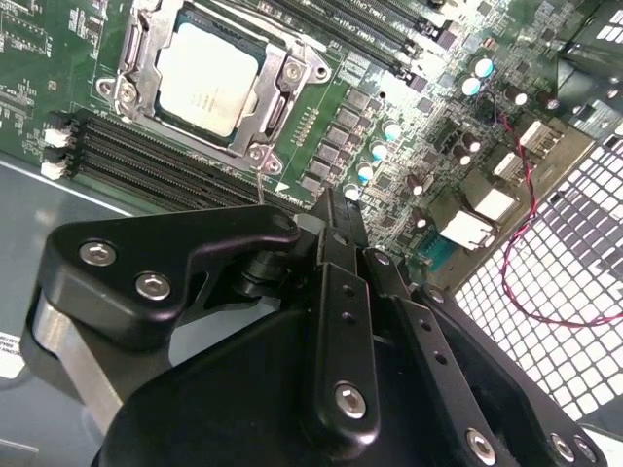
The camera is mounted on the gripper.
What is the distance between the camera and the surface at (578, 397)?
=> 133 millimeters.
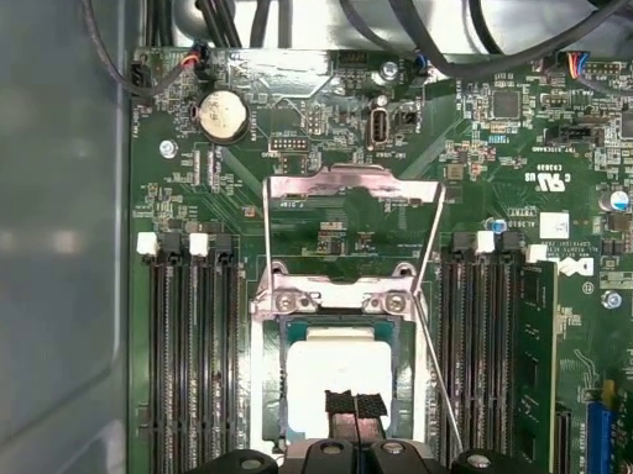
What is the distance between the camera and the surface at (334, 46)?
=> 225 millimeters.
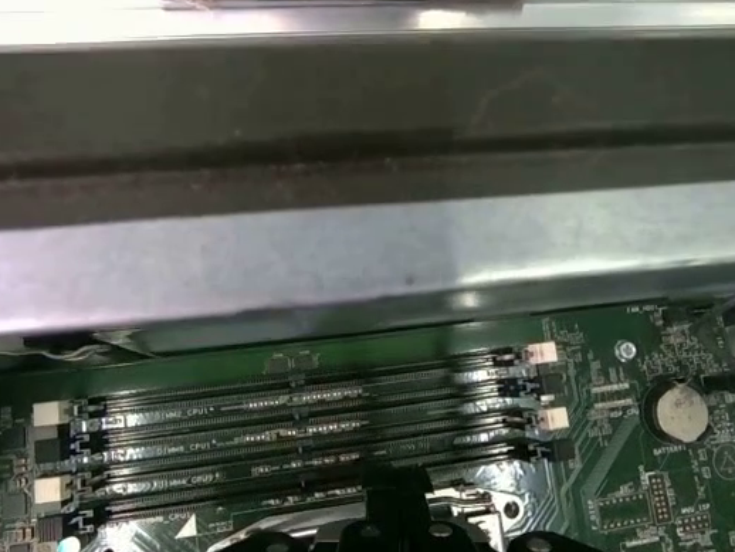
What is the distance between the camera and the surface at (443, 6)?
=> 248 millimeters.
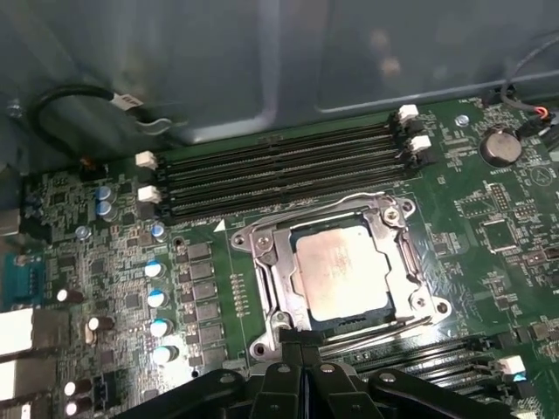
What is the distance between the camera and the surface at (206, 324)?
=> 172 millimeters.
